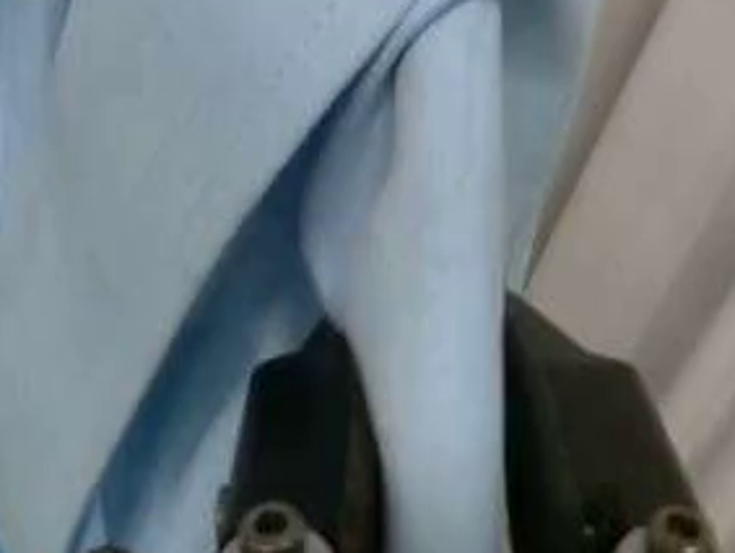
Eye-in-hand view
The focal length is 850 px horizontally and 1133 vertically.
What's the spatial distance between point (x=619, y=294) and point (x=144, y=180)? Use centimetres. 45.5 centimetres.
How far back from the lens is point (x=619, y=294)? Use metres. 0.543 metres.
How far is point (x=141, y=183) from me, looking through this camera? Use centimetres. 13.3 centimetres.
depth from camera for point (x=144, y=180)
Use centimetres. 13.3 centimetres.
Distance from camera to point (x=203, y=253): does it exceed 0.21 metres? No.
